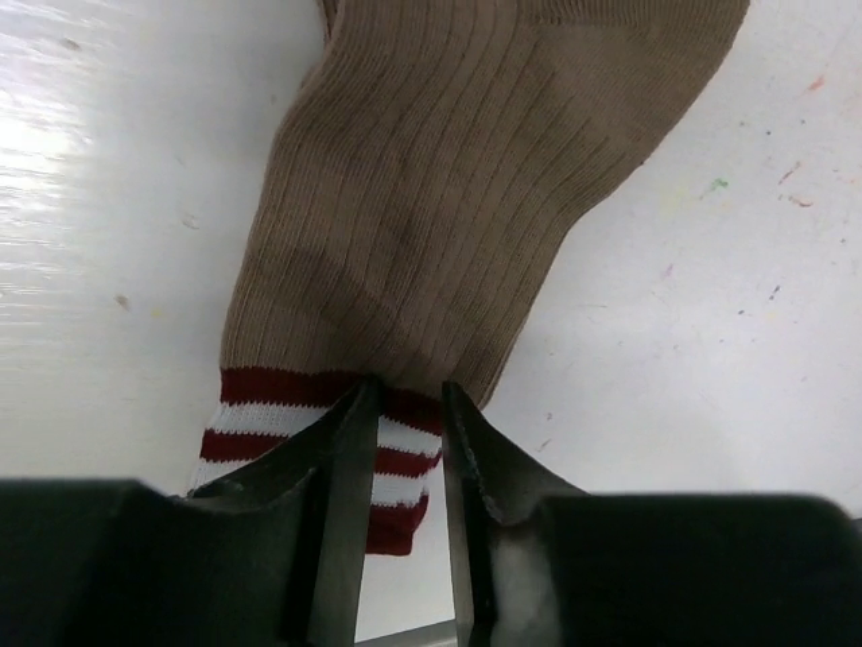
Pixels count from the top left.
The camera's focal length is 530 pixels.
Okay so which is closer to the fingers, the brown sock near column 455, row 131 or the maroon-and-white striped cuff?
Answer: The maroon-and-white striped cuff
